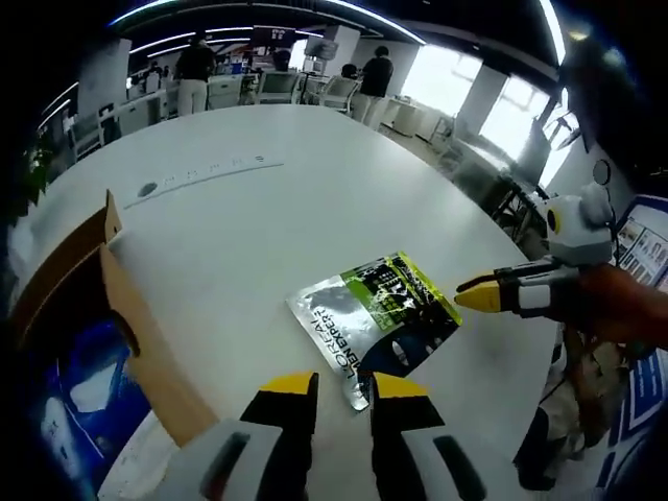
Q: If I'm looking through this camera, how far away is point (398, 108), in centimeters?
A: 330.2
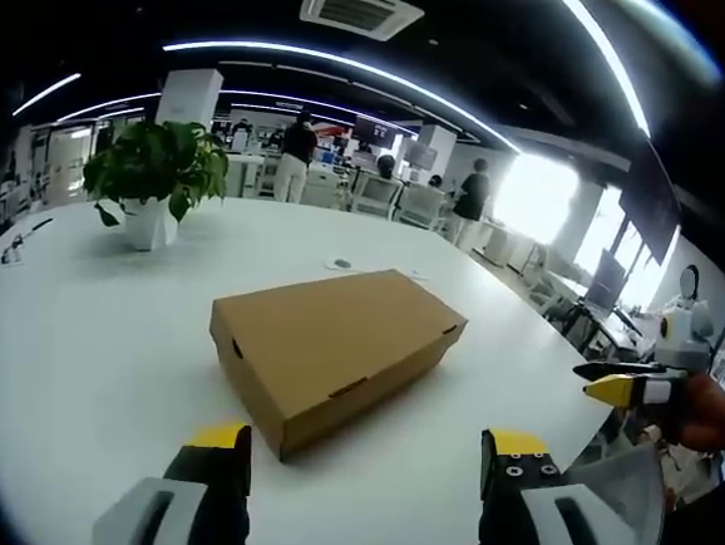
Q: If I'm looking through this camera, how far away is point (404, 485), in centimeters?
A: 19.9
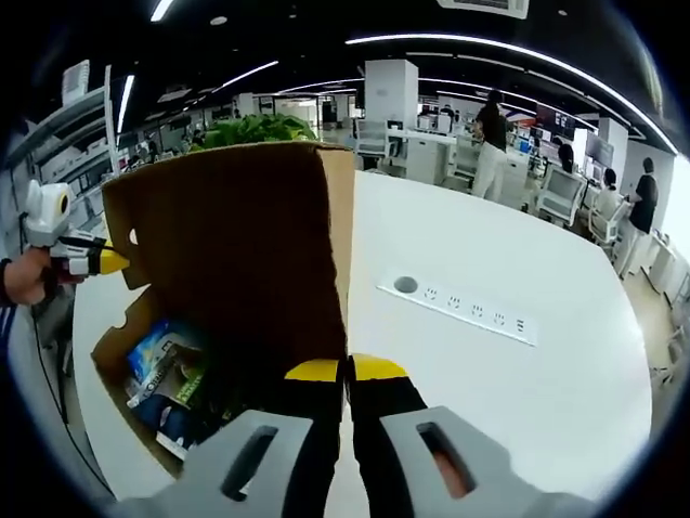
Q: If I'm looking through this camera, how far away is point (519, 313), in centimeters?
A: 29.8
